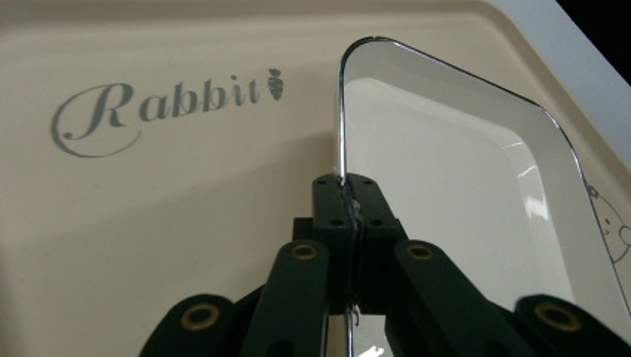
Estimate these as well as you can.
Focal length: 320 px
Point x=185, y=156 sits 0.139 m from the camera.
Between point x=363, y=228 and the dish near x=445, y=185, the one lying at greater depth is the dish near x=445, y=185.
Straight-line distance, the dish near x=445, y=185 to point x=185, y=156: 0.142 m.
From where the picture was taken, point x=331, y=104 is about 0.186 m away.
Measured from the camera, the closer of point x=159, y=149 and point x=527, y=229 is point x=159, y=149.
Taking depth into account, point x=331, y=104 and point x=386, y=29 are 0.097 m apart.
